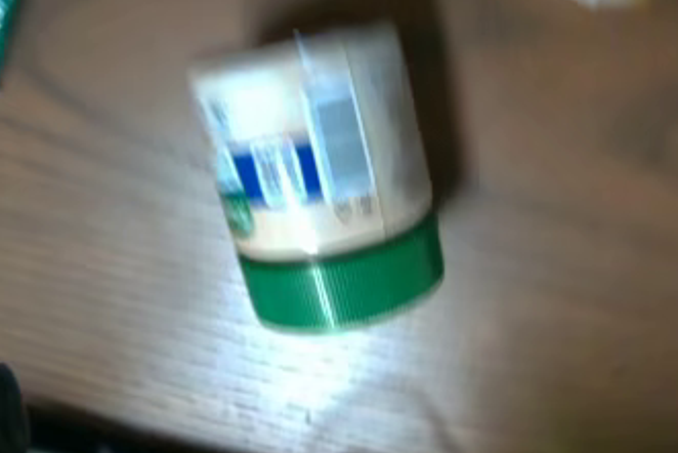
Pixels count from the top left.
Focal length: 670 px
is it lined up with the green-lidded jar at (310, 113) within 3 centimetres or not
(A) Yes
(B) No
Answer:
A
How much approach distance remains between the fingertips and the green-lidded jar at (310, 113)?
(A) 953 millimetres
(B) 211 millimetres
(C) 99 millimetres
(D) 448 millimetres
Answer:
C
